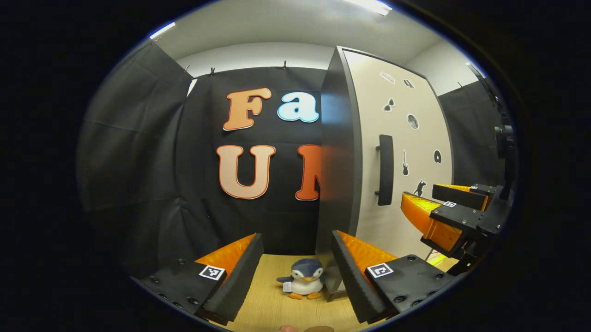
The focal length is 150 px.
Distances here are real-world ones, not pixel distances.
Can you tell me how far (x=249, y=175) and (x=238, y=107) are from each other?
1.582ft

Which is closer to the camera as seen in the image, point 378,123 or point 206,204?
point 378,123

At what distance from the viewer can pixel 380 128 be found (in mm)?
271

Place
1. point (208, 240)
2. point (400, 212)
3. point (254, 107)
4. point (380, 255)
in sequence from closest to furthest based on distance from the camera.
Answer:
point (380, 255) < point (400, 212) < point (208, 240) < point (254, 107)

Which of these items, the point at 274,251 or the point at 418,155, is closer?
the point at 418,155

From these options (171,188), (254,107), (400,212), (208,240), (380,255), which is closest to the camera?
(380,255)

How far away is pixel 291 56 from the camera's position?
2.804 feet

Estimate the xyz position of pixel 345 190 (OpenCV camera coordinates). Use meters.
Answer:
(0.118, 0.058, 0.325)

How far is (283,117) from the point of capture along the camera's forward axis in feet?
2.670

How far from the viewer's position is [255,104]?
803 millimetres

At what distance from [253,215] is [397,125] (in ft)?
2.625

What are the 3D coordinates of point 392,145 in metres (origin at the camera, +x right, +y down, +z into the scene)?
(0.185, -0.050, 0.232)

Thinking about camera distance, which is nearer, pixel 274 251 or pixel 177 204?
pixel 177 204

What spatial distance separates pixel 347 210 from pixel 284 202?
0.514m

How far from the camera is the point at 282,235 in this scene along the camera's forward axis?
29.99 inches

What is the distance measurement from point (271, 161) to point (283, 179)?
0.417 feet

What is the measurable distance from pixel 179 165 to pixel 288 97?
0.781 metres

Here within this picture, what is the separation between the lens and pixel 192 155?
0.702 m

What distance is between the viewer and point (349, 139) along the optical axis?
11.94 inches

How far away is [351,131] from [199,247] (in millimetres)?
869

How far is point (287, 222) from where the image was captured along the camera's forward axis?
0.766 metres

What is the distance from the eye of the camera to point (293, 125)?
804 mm

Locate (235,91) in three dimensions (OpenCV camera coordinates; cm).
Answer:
(-39.1, -58.2, 80.6)
